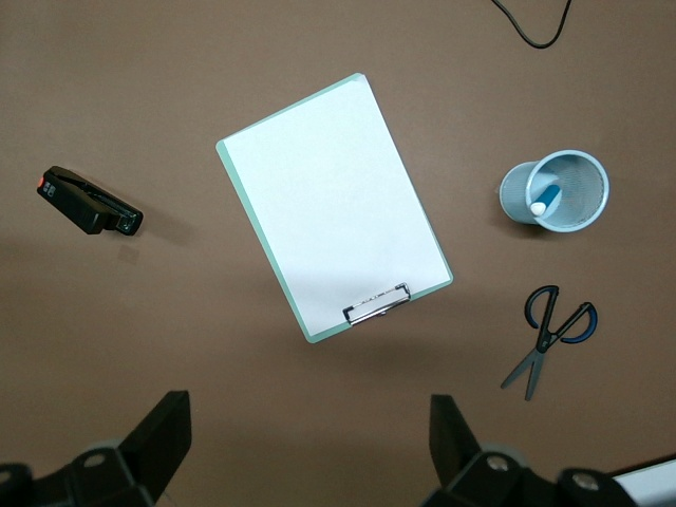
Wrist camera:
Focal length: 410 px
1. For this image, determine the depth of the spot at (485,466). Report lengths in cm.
10.4
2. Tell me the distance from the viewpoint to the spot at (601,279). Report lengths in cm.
54.5
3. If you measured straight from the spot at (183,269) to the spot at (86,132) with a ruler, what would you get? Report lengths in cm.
23.6
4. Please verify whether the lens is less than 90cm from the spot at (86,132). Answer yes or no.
Yes.
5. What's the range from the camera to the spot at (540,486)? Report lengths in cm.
10.3
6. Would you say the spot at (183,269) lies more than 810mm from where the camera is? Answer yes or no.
No.
